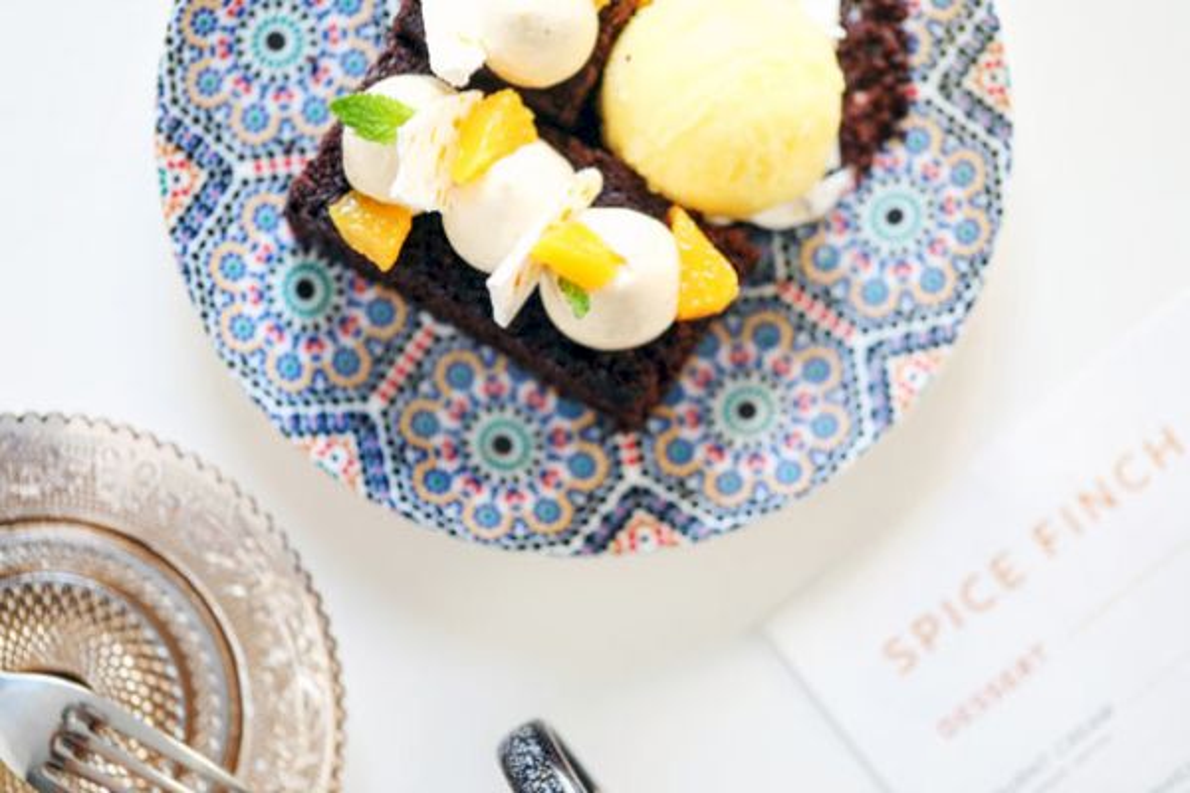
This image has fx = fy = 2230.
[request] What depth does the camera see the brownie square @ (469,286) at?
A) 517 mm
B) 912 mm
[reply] A
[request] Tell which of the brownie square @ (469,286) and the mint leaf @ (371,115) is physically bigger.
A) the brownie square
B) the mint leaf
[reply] A
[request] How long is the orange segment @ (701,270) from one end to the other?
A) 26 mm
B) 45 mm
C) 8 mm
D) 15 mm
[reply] A
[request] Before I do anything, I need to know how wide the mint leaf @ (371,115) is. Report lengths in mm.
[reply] 10 mm
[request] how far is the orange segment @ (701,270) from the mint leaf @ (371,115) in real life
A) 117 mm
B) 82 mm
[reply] B
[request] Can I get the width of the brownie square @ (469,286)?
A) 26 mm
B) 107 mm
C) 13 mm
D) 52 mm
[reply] D
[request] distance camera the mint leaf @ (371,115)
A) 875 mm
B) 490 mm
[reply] B
